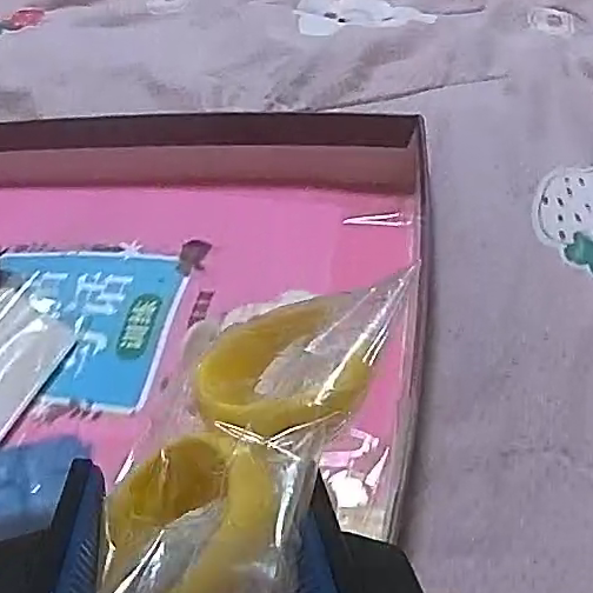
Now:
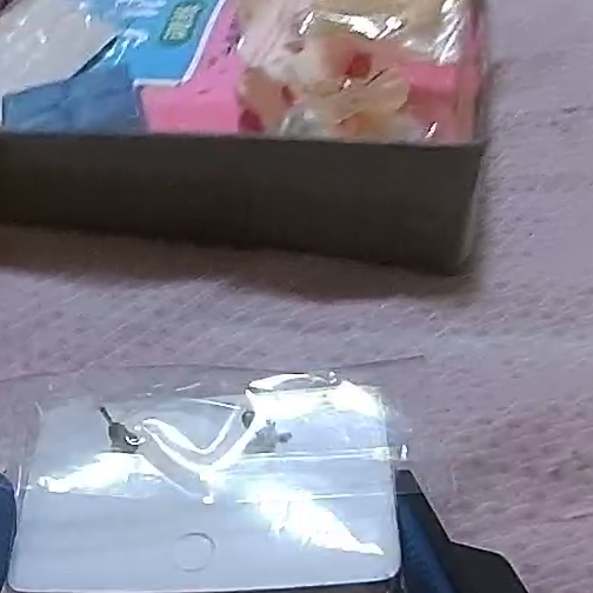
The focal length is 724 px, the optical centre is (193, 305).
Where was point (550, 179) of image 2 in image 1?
[469, 543]
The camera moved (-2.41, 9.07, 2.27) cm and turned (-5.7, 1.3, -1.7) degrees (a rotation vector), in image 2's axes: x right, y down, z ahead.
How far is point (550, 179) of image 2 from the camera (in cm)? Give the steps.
Match in image 1: (469, 543)
Lens distortion: too large to triangulate
Estimated depth ≈ 18.7 cm
